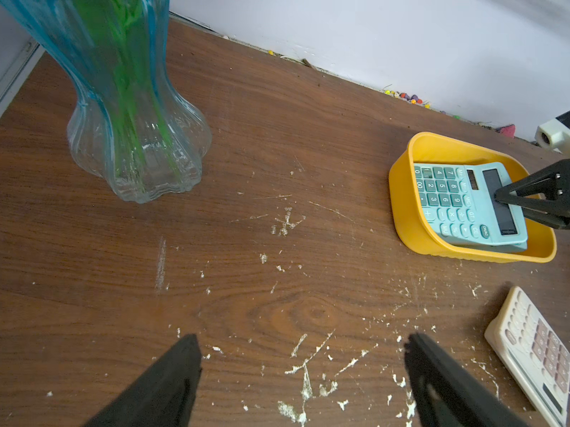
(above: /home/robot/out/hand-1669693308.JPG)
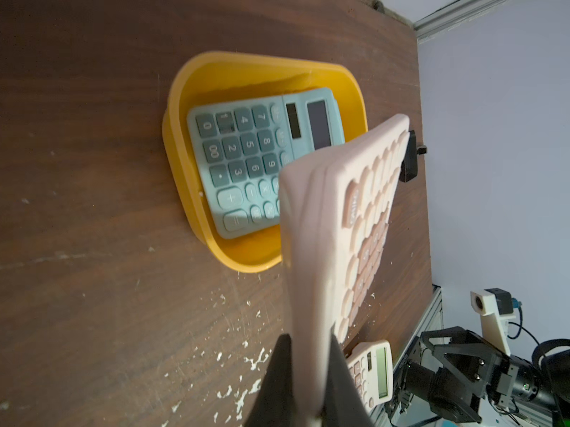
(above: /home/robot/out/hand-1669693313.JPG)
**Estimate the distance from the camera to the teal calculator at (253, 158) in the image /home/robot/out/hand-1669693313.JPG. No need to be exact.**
Estimated at 23cm.

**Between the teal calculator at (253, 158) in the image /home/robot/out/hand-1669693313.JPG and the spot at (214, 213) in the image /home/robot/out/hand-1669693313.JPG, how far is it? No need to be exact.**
I'd say 6cm.

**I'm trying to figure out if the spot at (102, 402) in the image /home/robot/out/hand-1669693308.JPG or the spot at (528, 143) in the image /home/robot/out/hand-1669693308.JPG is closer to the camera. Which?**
The spot at (102, 402) in the image /home/robot/out/hand-1669693308.JPG, I think.

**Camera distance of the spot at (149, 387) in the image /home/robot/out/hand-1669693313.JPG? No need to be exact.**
Roughly 22cm.

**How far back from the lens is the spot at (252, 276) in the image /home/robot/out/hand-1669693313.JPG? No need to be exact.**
Roughly 28cm.

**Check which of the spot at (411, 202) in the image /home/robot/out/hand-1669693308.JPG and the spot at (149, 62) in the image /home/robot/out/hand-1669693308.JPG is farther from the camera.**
the spot at (411, 202) in the image /home/robot/out/hand-1669693308.JPG

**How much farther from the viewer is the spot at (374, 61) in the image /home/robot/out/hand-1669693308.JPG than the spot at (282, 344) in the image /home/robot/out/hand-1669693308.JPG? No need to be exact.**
By about 16cm.

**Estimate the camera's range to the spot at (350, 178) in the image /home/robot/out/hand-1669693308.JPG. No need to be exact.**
35cm.

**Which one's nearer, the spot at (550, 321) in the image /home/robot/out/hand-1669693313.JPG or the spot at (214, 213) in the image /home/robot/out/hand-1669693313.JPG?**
The spot at (214, 213) in the image /home/robot/out/hand-1669693313.JPG.

